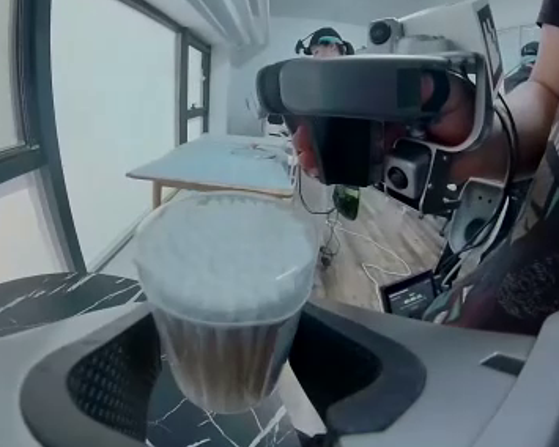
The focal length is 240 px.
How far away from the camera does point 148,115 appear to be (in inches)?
60.99

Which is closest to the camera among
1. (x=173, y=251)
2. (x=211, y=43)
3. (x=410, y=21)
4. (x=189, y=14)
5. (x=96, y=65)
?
(x=173, y=251)

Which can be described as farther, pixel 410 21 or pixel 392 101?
pixel 410 21

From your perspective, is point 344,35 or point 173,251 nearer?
point 173,251

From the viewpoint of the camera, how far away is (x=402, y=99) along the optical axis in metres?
0.084

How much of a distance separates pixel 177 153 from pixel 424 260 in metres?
2.191

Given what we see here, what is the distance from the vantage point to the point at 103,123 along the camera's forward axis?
1042mm

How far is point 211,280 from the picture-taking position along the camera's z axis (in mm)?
75

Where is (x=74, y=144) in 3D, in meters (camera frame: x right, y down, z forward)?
(-1.006, -0.377, 0.860)

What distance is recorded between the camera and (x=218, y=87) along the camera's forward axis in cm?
277.6

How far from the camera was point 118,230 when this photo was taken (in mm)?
1422

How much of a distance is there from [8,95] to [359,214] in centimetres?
293.7

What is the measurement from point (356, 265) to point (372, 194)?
5.712 ft

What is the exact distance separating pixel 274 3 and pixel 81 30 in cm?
354.5

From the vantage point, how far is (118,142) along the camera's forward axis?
48.83 inches

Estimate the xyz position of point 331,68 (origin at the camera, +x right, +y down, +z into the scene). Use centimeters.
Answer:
(2.2, -5.8, 8.1)

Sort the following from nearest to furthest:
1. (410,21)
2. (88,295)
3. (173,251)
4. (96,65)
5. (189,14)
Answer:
(173,251)
(410,21)
(88,295)
(96,65)
(189,14)

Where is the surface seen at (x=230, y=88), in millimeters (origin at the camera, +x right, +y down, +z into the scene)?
(-632, -1913, 2998)

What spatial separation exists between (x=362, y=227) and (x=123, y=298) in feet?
7.590

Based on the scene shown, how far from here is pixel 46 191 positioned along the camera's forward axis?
696 millimetres

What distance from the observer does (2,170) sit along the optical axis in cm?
46.4

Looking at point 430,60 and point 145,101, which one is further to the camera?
point 145,101

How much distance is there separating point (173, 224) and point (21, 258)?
3.855 feet
